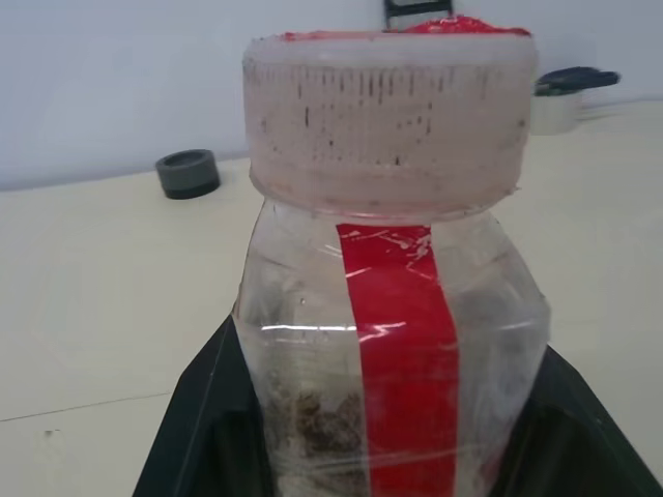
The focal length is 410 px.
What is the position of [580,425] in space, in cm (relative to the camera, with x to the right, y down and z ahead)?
(3.7, 2.7, 6.2)

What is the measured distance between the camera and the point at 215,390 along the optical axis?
62 mm

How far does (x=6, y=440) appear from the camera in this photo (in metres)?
0.210

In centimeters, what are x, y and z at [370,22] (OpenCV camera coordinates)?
(4.6, -28.9, 51.7)

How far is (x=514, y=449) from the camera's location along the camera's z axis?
0.220 ft

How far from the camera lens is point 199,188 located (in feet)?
1.505

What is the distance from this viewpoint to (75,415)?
0.716 ft

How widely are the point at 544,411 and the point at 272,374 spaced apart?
0.043 metres

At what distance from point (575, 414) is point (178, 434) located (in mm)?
59

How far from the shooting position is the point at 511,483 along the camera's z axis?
68 millimetres

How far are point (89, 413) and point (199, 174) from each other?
11.58 inches

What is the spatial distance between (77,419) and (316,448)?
8.34 inches

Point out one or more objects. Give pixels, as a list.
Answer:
- bottle (394, 312)

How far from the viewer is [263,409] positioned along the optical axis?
64mm

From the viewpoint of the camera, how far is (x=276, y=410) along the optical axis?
6.3 cm
